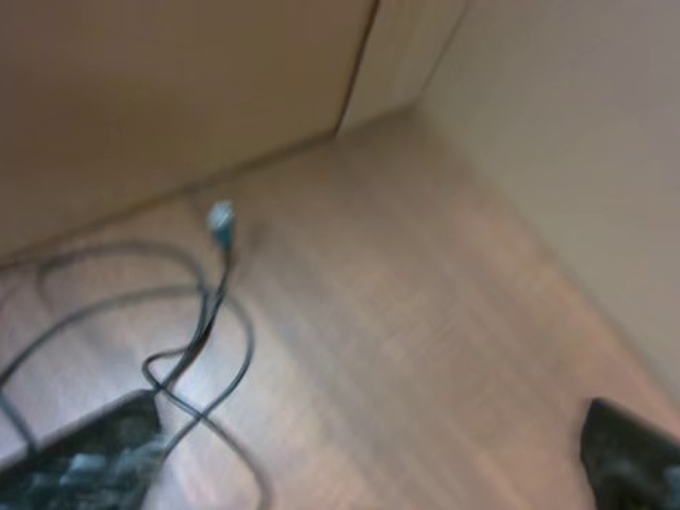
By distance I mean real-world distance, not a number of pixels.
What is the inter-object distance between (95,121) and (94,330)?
0.149 metres

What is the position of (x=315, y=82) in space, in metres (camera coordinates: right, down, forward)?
(-0.019, -0.140, 0.378)

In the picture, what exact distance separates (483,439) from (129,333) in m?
0.286

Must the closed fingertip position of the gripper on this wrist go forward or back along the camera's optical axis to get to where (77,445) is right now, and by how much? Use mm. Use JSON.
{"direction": "back", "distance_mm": 23}

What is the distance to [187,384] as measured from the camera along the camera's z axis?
0.339 metres

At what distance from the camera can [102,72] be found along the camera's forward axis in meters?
0.261

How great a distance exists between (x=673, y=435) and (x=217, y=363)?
0.415 meters

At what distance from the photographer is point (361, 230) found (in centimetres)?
43.2

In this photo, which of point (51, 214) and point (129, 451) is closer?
point (129, 451)

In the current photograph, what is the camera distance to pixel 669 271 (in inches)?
14.47

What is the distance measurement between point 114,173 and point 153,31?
0.117 m

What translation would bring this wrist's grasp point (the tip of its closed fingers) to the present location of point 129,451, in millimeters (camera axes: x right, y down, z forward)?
(-45, 1, -10)

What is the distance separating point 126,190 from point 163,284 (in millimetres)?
75

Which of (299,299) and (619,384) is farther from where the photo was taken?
(619,384)

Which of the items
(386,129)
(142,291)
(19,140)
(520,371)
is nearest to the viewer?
(19,140)

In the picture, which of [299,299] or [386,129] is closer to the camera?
[299,299]

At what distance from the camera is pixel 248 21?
288mm

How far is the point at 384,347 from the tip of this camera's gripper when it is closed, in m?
0.293

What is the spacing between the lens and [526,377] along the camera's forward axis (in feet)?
1.302

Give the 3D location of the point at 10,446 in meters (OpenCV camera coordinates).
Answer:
(-0.205, 0.120, 0.302)

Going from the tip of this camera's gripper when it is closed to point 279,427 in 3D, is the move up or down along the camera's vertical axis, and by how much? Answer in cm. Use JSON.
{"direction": "down", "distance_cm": 9.1}

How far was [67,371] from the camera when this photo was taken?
32.8 centimetres

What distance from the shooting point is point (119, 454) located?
0.269ft

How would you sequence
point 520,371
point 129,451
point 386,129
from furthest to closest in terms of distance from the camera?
point 386,129, point 520,371, point 129,451

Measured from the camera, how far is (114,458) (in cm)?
8.0

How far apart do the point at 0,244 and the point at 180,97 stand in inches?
6.26

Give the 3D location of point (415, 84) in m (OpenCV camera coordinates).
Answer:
(0.079, -0.177, 0.472)
